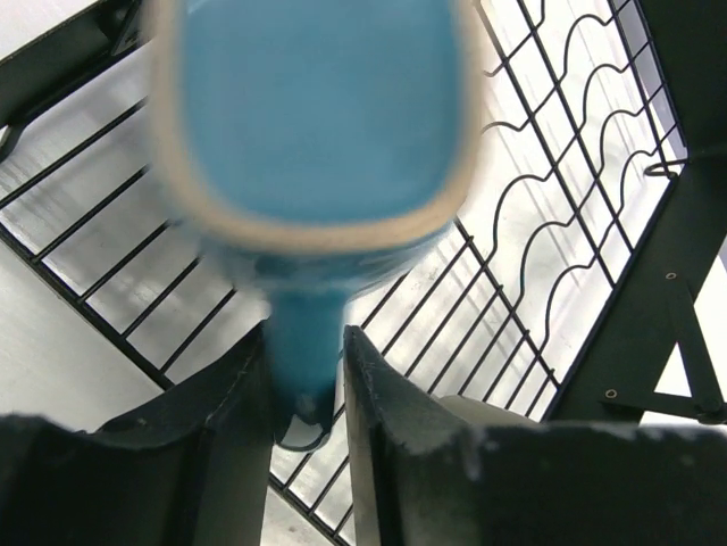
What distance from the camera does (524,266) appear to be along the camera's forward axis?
1.018 feet

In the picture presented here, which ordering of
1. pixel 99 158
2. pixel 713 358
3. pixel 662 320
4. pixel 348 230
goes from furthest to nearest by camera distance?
pixel 713 358
pixel 662 320
pixel 99 158
pixel 348 230

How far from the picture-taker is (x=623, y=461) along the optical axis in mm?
33

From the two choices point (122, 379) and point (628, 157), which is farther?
point (628, 157)

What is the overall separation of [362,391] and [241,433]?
0.084 ft

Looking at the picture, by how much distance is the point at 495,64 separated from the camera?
284 mm

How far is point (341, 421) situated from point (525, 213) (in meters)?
0.171

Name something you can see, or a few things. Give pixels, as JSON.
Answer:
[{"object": "light-blue mug", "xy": [315, 114]}, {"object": "black wire dish rack", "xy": [699, 205]}]

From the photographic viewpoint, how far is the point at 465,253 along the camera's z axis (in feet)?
0.908

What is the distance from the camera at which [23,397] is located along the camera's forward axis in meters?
0.158

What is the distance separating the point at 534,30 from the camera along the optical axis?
301 mm

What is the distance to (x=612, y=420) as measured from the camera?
27.3 cm

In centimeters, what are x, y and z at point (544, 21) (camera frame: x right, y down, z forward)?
(10.9, -15.2, 30.6)

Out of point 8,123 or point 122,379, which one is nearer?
point 8,123

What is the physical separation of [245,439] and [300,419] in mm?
31

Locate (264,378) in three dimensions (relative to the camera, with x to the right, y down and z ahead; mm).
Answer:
(-25, 26, 120)

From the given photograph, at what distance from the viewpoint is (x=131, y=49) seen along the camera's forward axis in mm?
171

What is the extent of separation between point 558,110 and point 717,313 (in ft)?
1.150
